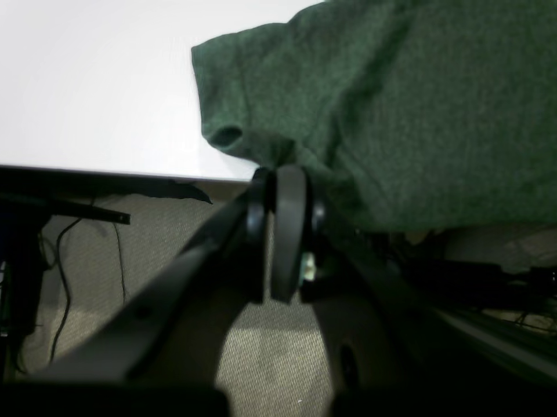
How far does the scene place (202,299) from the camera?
0.241 feet

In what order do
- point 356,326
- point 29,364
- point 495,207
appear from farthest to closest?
1. point 29,364
2. point 495,207
3. point 356,326

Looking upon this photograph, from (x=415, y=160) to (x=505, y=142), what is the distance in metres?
0.040

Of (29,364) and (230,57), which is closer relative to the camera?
(230,57)

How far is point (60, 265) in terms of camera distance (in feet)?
2.698

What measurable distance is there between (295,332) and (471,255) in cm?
47.0

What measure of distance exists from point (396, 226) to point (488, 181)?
1.73 inches

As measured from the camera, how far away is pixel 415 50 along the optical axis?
143 millimetres

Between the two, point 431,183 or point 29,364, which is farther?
point 29,364

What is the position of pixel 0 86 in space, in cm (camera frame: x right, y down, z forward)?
(-14.5, -6.4, 16.6)

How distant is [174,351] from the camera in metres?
0.060

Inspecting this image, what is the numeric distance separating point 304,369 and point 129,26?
0.756 metres

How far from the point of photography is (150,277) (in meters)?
0.795

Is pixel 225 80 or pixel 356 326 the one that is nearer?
pixel 356 326

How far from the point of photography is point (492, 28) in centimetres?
14.0

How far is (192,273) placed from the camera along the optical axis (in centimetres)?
7.2

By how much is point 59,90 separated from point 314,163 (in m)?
0.136

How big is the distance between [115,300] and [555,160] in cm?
88.5

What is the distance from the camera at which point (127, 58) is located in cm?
16.0

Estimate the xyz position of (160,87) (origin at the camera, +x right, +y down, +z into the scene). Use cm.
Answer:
(-5.8, -6.0, 15.6)

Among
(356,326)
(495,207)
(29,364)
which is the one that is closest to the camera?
(356,326)

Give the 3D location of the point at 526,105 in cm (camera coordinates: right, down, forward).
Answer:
(10.9, -4.5, 13.6)

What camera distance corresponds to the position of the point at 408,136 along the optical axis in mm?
140
